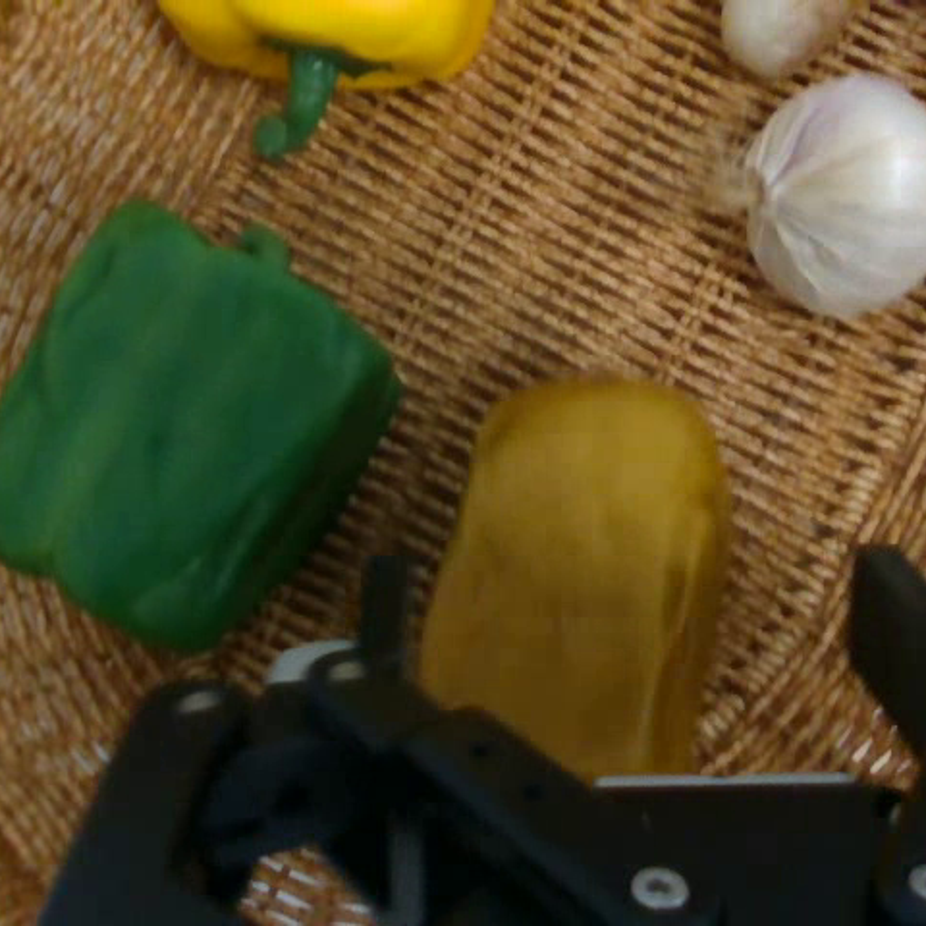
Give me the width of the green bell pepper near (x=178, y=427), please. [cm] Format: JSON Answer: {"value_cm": 7}
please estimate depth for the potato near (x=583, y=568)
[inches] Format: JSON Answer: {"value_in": 8}
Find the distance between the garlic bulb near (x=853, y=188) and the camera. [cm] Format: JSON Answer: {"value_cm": 23}
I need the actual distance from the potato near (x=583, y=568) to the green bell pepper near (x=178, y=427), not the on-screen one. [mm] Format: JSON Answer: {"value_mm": 79}
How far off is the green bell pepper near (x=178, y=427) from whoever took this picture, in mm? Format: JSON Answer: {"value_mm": 215}
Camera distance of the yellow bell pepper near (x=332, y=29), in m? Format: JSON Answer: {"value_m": 0.23}
